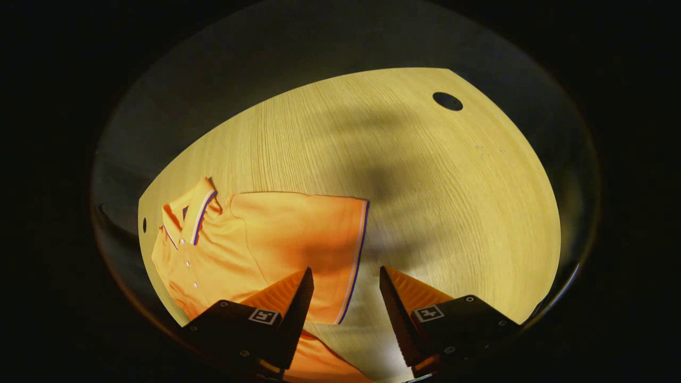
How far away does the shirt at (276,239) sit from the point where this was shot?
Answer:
about 6.7 inches
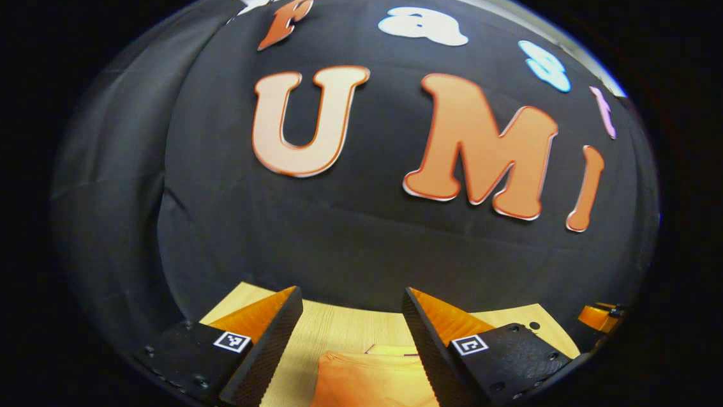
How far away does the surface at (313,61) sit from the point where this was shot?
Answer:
about 14.3 inches
